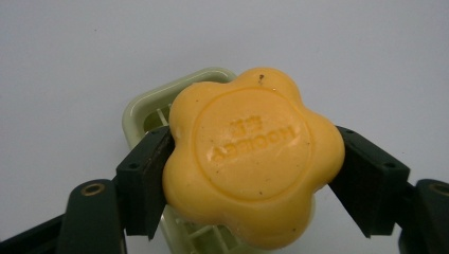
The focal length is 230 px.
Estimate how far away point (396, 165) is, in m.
0.066
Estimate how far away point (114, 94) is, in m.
0.190
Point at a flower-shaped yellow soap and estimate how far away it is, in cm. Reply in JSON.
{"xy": [257, 156], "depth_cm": 6.6}
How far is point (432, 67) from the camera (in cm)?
21.3
